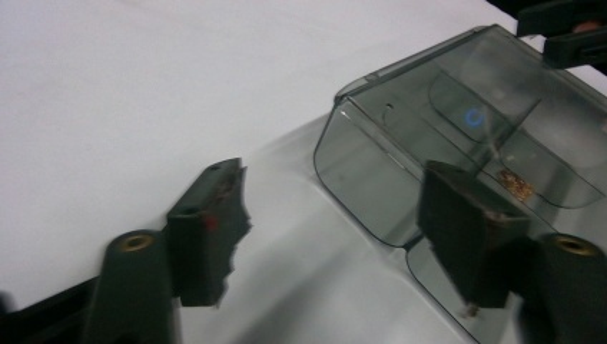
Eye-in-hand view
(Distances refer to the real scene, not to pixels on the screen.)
What's the spatial distance between the spot at x=504, y=313 and the spot at x=269, y=70?
7 inches
Of the spot at x=289, y=99 and the spot at x=411, y=63, is the latter farther from the camera? True or false?
false
please estimate depth for the spot at x=43, y=264
4 inches
What depth would a depth sensor at the camera report for the spot at x=504, y=313?
5 inches
If you measured straight from the spot at x=133, y=111 to the spot at x=264, y=198 with a ruler, what would you get?
3 inches
The spot at x=264, y=198 or the spot at x=269, y=70: which one is nearer the camera?
the spot at x=264, y=198
Checking: how far is the spot at x=133, y=111 from my camera right now?
6 inches
